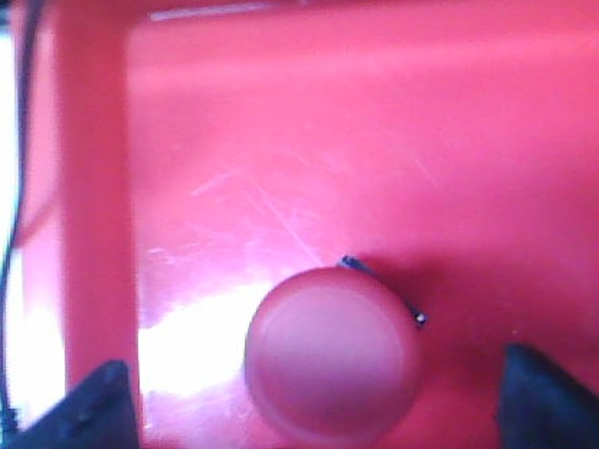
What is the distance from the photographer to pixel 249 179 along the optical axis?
0.753 feet

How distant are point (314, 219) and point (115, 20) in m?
0.089

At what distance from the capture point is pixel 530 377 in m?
0.100

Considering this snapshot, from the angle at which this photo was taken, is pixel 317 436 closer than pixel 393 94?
Yes

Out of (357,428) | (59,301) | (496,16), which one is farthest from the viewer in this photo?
(496,16)

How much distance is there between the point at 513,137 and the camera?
221 millimetres

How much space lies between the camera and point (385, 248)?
22.3 centimetres

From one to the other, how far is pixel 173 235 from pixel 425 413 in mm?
97

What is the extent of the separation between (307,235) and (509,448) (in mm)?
123

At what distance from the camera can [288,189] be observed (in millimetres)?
228

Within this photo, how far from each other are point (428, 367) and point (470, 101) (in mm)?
84

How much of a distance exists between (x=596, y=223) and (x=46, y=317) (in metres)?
0.165

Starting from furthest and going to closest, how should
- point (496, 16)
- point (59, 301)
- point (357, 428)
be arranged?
point (496, 16)
point (59, 301)
point (357, 428)

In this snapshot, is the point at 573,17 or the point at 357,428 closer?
the point at 357,428

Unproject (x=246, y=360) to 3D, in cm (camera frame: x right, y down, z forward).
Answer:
(-1.1, 2.9, 15.1)

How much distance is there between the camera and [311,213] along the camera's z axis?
0.743 feet

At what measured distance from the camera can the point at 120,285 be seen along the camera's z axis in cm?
22.6

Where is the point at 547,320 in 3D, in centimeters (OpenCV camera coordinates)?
(7.6, 2.9, 21.6)

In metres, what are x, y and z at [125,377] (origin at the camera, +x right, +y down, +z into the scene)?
(-0.026, 0.023, 0.108)

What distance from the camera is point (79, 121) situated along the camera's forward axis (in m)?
0.215

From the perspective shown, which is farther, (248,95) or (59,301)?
(248,95)

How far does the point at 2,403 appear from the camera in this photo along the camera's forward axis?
226 millimetres

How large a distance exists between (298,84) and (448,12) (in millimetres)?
53
